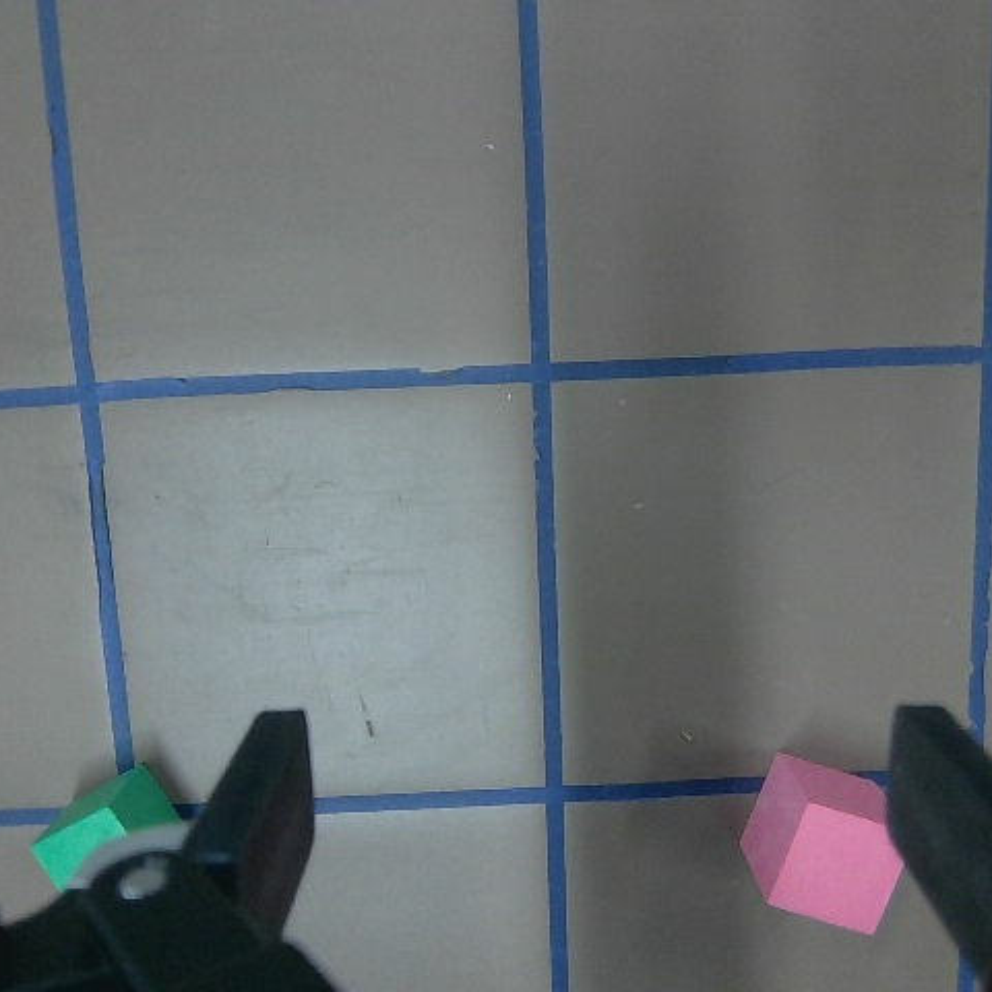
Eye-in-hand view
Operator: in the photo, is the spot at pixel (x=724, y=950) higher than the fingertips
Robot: No
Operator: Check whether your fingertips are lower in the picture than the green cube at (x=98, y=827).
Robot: No
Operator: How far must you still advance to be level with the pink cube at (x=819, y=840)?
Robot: 11.6 in
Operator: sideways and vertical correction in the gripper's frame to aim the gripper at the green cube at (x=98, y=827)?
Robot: Left 9.3 in, then down 7.7 in
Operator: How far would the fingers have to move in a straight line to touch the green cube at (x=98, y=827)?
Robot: 16.7 in
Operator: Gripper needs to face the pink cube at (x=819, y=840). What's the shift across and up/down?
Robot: Right 5.0 in, then down 7.9 in
